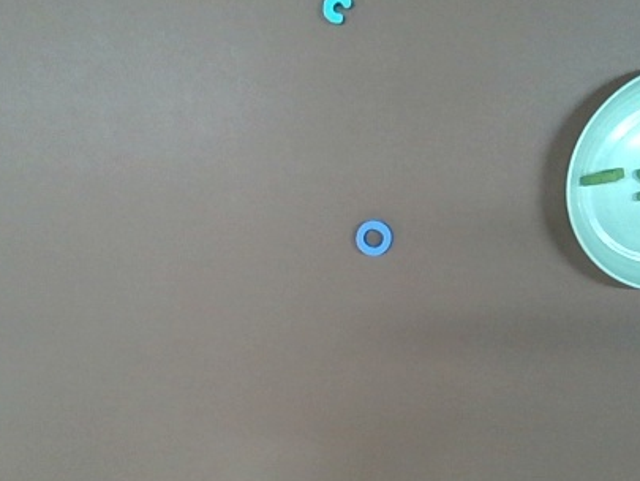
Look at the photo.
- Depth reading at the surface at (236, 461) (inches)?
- 24.4in, roughly.
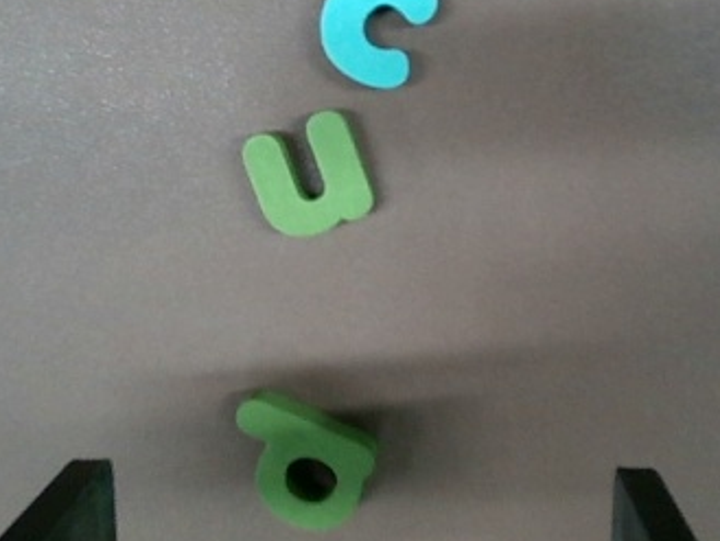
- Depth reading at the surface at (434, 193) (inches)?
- 7.3in, roughly.
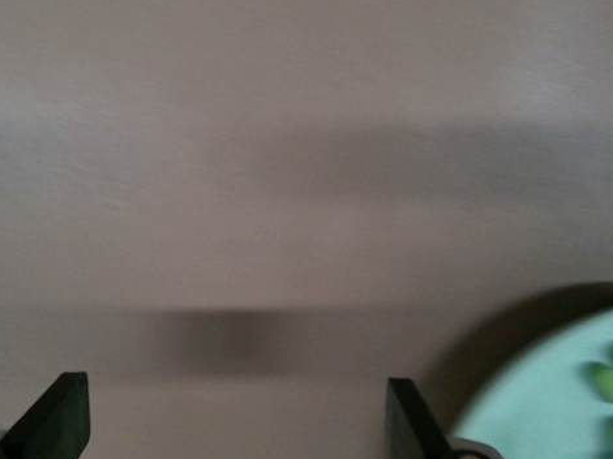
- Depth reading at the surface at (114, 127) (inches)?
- 7.8in, roughly.
